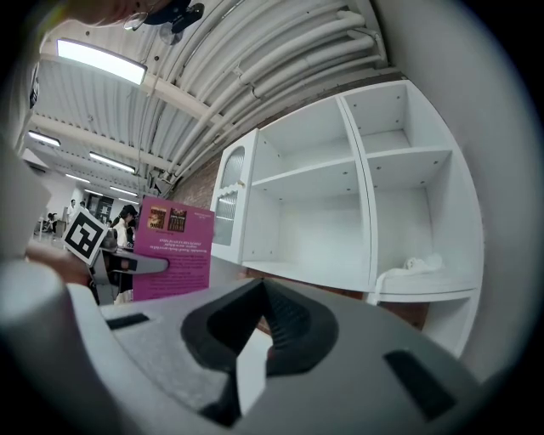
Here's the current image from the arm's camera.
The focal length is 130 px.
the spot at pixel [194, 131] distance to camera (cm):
121.7
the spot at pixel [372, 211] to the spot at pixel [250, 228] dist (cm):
40.8
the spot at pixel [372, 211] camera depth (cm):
24.6
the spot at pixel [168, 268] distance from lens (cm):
20.9
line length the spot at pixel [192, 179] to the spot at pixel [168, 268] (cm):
238.1
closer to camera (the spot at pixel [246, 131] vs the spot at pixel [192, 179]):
spot at pixel [246, 131]
